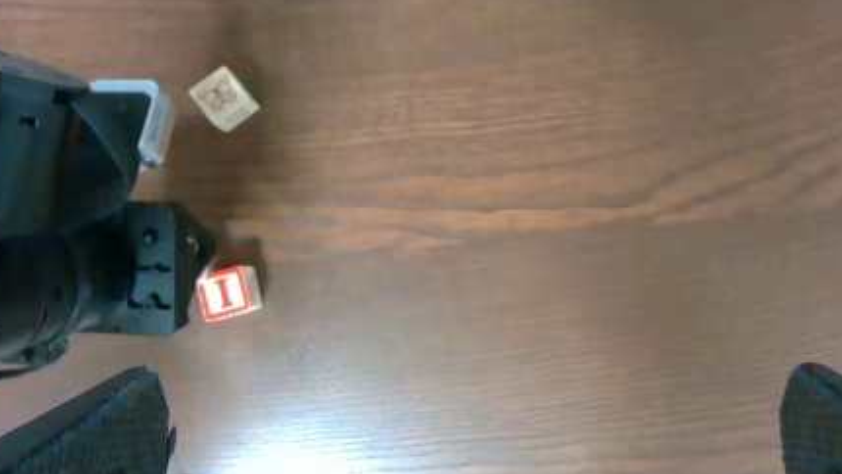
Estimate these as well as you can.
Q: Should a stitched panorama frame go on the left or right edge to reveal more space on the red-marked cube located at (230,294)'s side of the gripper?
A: Left
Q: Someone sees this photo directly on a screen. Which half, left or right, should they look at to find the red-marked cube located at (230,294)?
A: Left
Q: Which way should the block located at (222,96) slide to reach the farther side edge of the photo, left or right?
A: Right
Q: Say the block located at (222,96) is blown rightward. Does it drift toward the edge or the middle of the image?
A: The middle
